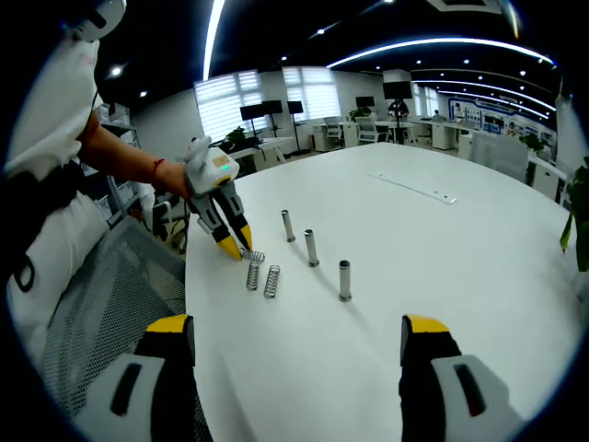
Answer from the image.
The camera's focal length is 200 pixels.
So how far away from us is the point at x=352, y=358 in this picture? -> Its depth is about 15.9 cm.
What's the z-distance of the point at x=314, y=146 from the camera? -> 497.6 cm.
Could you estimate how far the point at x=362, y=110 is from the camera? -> The depth is 358.3 cm.
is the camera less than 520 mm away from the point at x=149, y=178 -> Yes
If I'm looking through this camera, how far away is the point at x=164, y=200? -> 172.7 cm.
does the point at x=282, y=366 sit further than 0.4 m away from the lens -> No
